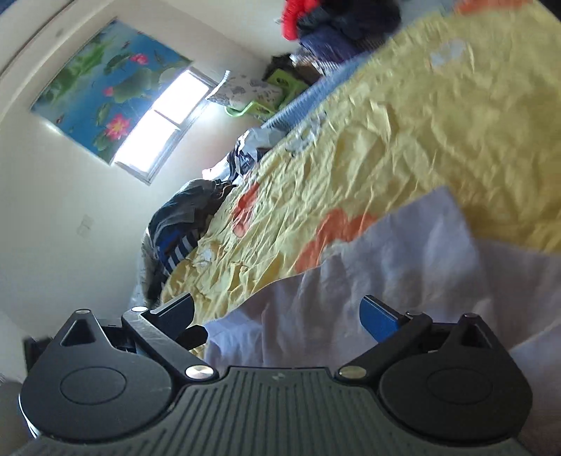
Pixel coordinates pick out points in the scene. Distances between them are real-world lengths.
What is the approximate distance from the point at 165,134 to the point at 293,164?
6.558 ft

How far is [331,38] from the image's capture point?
94.8cm

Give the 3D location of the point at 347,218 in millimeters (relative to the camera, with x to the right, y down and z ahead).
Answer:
(64, -15, 230)

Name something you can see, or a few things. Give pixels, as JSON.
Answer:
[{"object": "window", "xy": [164, 120]}]

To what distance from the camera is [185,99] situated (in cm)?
203.9

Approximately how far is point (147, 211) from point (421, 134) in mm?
2123

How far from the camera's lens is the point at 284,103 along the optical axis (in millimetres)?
1844

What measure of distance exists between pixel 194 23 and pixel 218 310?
2.90 metres

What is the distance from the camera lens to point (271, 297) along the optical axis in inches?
9.13

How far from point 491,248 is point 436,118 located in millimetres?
146

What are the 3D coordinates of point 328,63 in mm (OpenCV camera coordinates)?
(261, -865, 1094)

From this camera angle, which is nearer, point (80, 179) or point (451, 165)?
point (451, 165)

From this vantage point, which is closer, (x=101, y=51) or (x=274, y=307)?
(x=274, y=307)

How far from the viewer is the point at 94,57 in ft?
5.11

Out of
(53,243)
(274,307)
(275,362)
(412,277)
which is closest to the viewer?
(412,277)

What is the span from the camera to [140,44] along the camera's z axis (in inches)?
68.52

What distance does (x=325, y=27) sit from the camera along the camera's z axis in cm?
93.9

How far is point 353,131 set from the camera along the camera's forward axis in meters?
0.31
